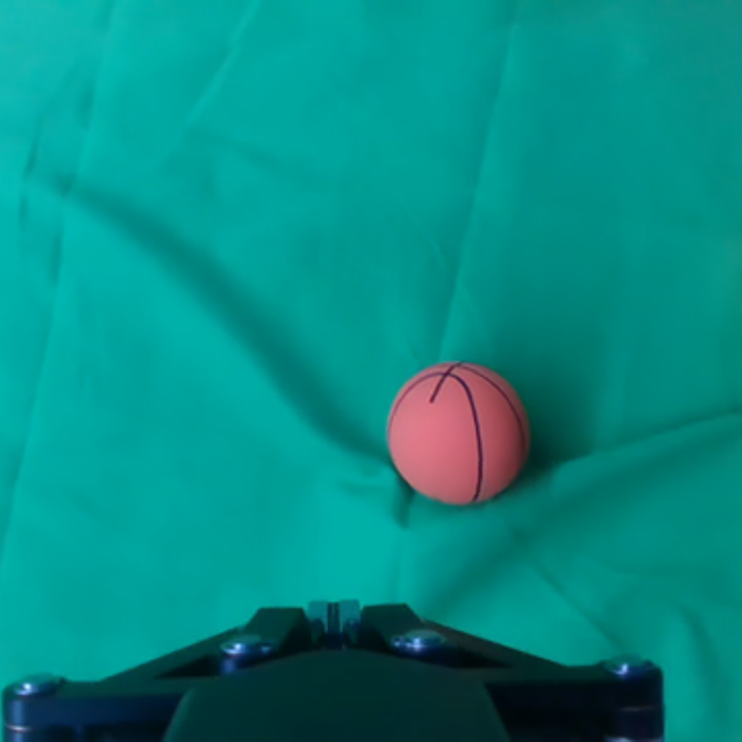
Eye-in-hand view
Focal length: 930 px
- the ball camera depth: 37 cm
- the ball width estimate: 6 cm
